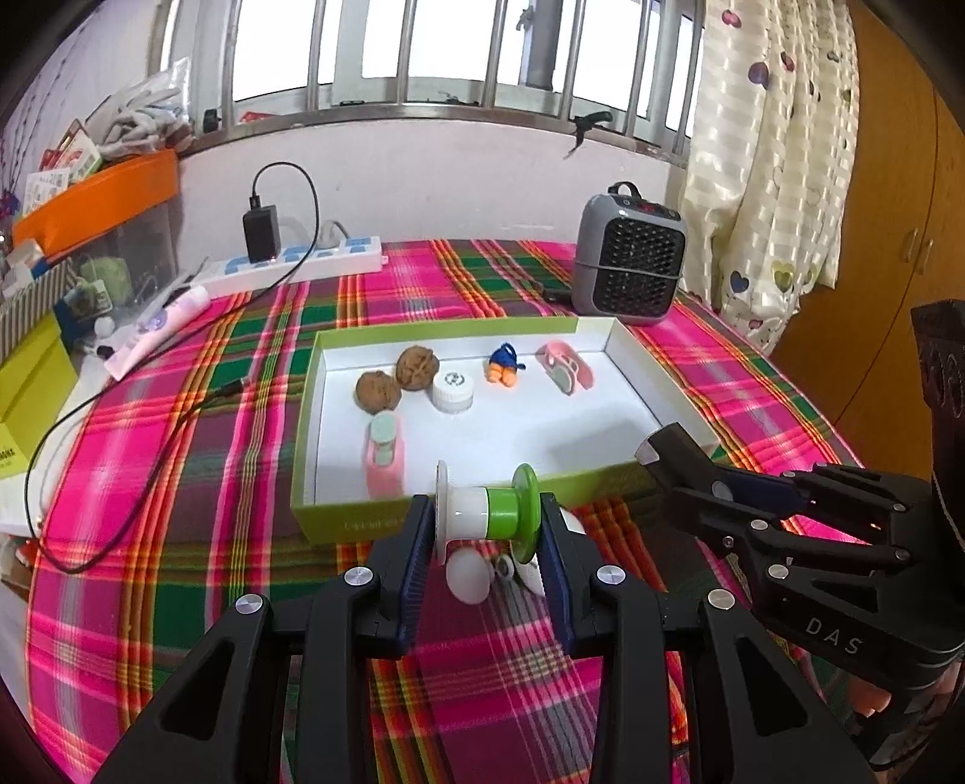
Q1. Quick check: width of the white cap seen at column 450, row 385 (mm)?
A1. 26

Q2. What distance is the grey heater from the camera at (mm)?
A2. 301

